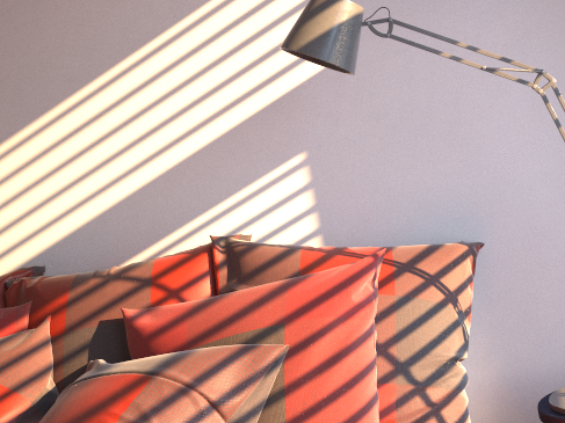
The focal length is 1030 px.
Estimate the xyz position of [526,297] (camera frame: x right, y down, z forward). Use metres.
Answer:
(0.71, 0.25, 2.99)

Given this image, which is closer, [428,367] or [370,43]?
[428,367]

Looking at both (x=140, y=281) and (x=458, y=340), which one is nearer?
(x=458, y=340)

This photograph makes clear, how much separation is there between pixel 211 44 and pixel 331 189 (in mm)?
565

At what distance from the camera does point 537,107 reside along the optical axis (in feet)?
9.58

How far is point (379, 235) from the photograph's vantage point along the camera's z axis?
307cm

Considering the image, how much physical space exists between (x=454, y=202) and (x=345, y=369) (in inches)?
31.5

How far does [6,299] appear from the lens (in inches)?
122

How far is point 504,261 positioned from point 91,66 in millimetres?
1391

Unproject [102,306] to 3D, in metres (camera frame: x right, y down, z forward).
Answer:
(-0.51, 0.27, 2.90)

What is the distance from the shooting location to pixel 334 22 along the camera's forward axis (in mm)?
2432

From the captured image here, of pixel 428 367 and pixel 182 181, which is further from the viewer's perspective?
pixel 182 181

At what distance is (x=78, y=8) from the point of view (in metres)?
3.19

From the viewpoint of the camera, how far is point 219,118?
313 centimetres

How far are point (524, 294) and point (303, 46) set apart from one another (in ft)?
3.52

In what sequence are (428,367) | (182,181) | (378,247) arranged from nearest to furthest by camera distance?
(428,367) < (378,247) < (182,181)

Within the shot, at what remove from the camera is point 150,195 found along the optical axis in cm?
321

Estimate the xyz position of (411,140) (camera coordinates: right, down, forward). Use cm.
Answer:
(38, -21, 301)

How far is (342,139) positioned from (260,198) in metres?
0.31

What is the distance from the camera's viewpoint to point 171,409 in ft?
7.41

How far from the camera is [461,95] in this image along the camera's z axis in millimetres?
2964

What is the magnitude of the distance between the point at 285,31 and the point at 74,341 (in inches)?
42.8

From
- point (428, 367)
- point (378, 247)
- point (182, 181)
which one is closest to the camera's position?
point (428, 367)
